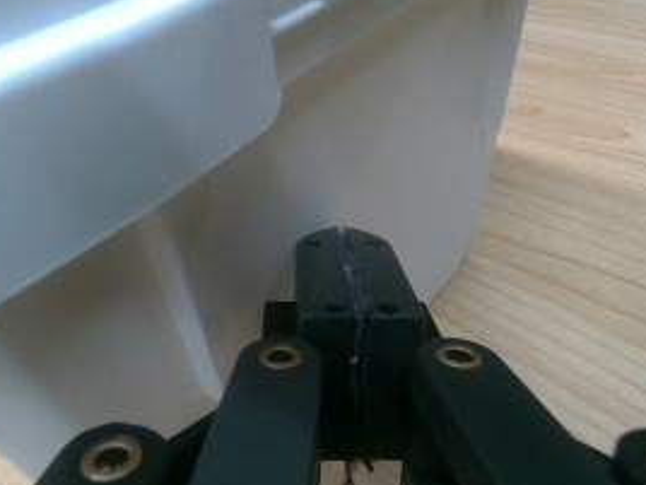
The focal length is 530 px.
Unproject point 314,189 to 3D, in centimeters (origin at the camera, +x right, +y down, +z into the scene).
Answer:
(-0.2, -0.9, 9.3)

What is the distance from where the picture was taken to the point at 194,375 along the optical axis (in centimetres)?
9.1

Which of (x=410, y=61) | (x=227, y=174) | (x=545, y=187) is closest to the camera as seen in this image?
(x=227, y=174)

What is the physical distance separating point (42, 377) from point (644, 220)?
0.730 feet

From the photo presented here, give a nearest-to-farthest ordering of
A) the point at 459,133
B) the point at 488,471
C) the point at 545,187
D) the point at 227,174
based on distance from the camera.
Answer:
the point at 488,471 → the point at 227,174 → the point at 459,133 → the point at 545,187

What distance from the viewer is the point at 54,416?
72 mm

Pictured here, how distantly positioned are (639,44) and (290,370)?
351 mm

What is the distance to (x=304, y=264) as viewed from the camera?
0.090m

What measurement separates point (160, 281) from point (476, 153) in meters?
0.120

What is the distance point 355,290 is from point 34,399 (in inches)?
1.91

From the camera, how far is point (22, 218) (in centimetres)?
4.9

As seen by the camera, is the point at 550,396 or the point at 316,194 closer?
the point at 316,194

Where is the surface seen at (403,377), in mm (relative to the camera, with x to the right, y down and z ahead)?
(12, 20, 78)

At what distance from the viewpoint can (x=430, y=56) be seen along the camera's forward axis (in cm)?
10.3

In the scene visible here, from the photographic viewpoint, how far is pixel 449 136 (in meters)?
0.138

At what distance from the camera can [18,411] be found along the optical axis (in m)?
0.068

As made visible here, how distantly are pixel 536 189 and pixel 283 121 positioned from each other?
18.3cm

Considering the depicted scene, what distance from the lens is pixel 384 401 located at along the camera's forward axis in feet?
0.263

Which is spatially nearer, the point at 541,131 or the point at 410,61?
the point at 410,61

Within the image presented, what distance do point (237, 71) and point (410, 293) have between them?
4.2 centimetres

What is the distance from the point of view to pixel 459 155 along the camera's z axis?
0.153 metres

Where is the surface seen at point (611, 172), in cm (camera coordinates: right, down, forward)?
(12.6, -3.1, 23.9)

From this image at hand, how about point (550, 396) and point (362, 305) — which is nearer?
point (362, 305)
